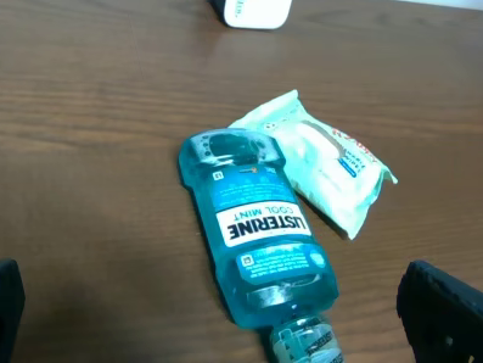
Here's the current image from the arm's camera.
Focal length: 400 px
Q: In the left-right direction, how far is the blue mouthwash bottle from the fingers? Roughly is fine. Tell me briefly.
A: Roughly 0.04 meters right.
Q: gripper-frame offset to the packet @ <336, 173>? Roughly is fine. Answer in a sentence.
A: The gripper should go 0.09 meters right, 0.07 meters down and 0.18 meters forward.
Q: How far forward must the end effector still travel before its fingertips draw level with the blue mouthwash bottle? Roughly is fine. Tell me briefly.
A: Roughly 0.09 meters ahead of the tips.
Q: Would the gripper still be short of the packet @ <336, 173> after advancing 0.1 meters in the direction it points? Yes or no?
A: yes
